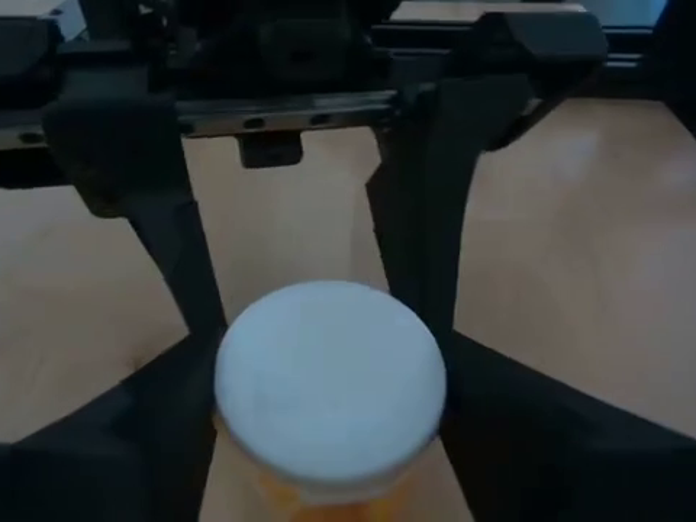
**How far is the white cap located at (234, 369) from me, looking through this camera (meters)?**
I'd say 0.091m.

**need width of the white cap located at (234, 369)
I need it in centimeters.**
Approximately 4.3cm.

